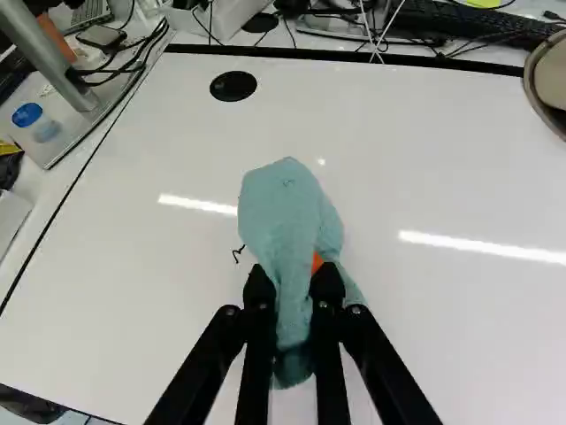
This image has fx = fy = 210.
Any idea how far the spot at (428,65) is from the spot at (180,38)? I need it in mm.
509 mm.
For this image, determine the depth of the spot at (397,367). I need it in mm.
92 mm.
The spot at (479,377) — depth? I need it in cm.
19.3 cm.
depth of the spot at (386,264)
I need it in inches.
9.5 in.
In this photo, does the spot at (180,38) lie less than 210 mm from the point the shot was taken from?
No.
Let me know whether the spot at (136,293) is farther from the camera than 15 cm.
Yes.
